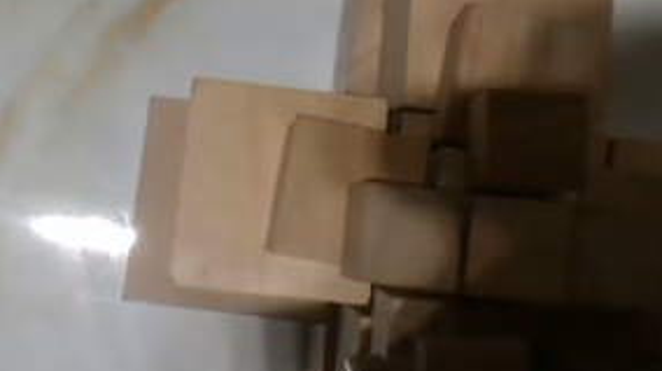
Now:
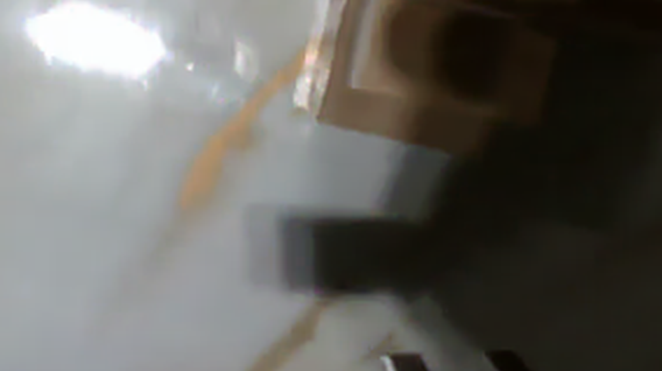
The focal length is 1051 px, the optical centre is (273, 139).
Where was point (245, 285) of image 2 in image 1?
out of view
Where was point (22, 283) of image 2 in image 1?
out of view
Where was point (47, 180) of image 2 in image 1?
out of view
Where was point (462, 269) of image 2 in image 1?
out of view
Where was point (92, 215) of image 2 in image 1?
out of view
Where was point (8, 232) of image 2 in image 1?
out of view
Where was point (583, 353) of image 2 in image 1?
out of view
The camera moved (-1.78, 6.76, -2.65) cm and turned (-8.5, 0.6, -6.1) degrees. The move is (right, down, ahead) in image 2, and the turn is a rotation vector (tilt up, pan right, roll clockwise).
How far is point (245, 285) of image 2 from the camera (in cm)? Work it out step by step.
Match in image 1: out of view, so can't triangulate
Depth by eye ≈ 39.5 cm
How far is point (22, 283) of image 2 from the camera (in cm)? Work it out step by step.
Match in image 1: out of view, so can't triangulate
Depth by eye ≈ 39.1 cm
